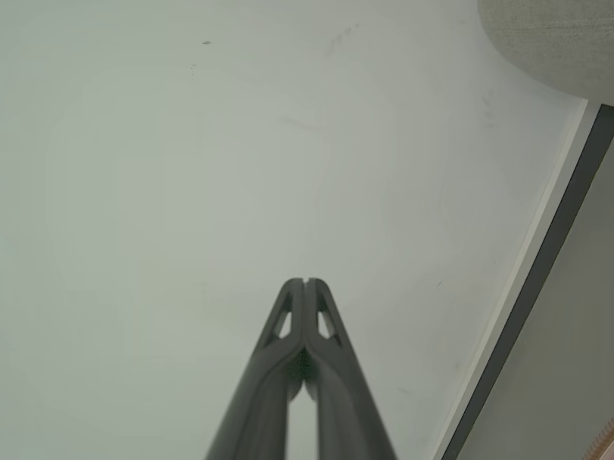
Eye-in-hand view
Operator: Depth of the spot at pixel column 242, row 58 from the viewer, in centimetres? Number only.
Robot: 48.8
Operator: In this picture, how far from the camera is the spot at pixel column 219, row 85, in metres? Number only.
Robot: 0.500
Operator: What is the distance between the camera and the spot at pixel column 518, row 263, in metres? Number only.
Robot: 0.633
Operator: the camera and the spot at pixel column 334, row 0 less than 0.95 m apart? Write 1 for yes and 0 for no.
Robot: 1
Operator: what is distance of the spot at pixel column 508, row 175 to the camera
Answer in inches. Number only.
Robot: 22.3
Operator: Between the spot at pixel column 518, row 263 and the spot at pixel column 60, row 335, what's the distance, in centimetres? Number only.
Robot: 82.2
